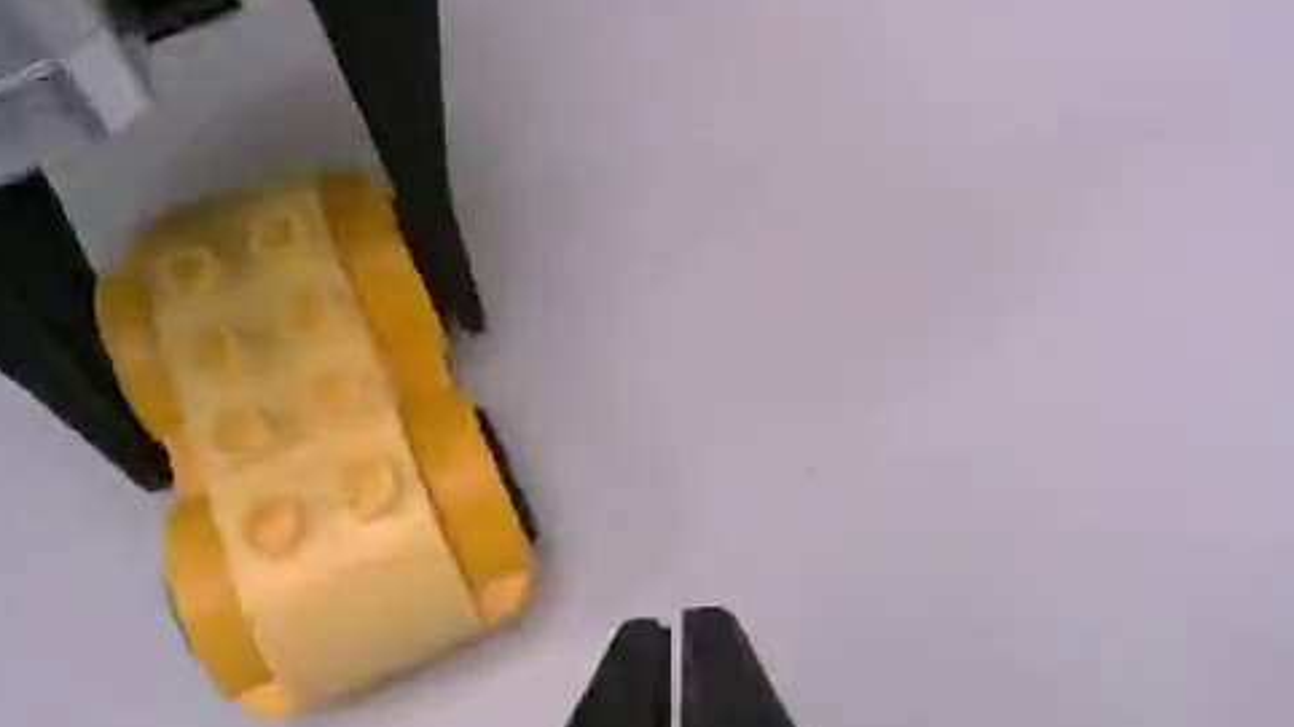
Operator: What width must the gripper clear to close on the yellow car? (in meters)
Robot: 0.049 metres
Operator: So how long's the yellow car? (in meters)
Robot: 0.092 metres
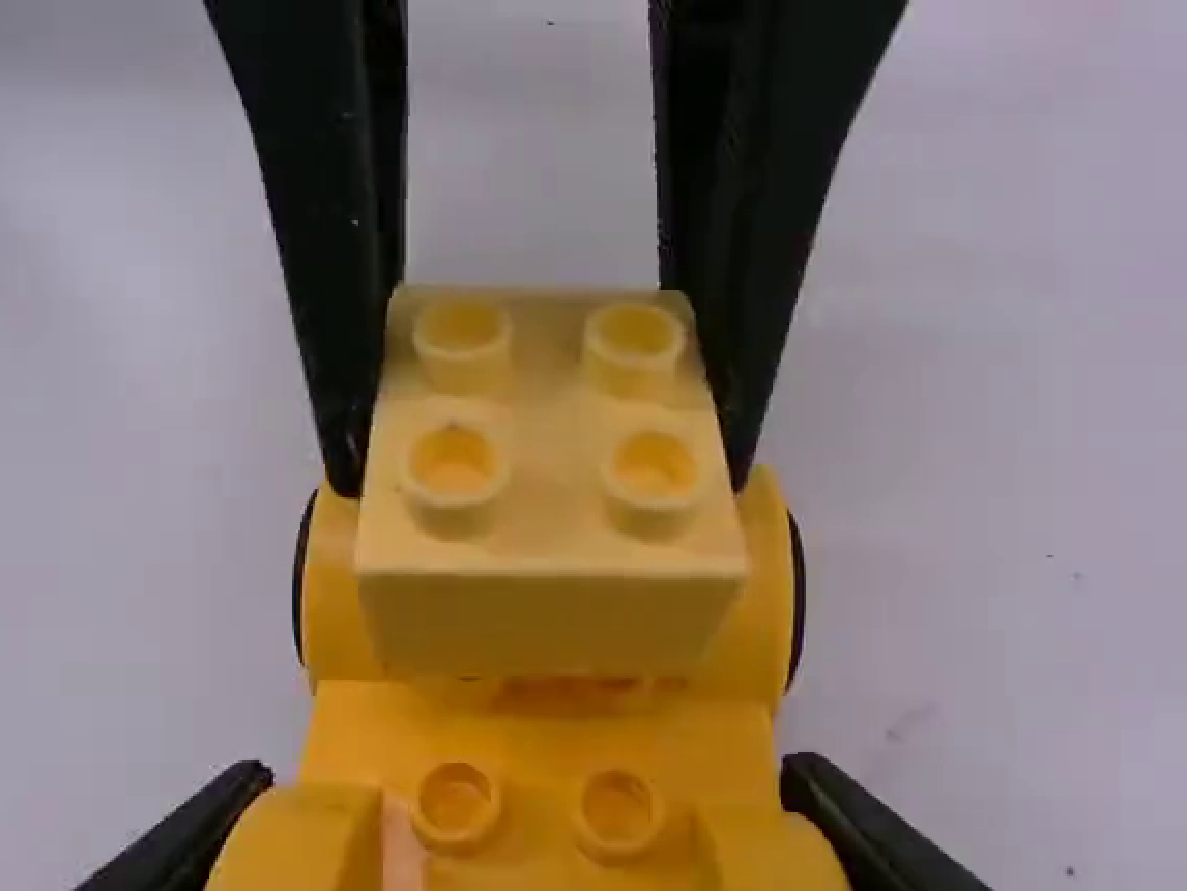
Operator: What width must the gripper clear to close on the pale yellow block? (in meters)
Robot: 0.032 metres
